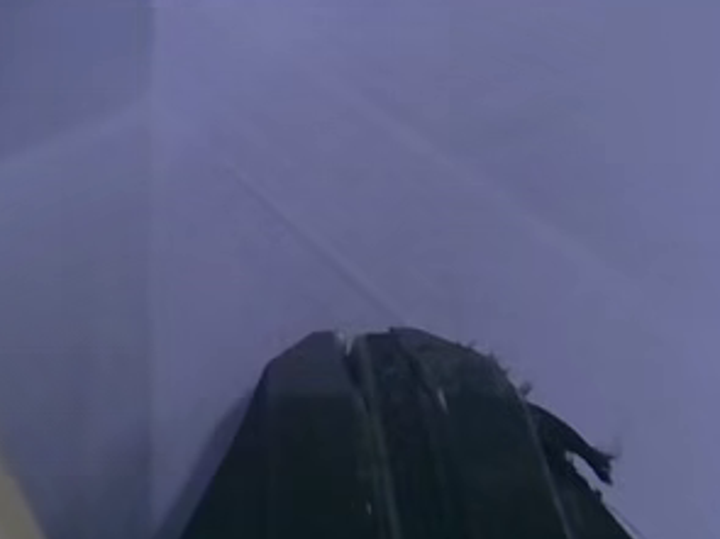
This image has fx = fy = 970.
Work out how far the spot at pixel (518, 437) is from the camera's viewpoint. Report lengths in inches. 2.7 inches
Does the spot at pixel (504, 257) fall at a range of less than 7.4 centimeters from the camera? No
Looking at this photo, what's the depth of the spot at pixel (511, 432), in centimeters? 7.0 centimeters
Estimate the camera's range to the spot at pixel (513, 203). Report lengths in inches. 4.7 inches
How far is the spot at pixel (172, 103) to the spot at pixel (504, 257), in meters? 0.043 meters
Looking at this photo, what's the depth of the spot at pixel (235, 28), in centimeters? 12.1 centimeters
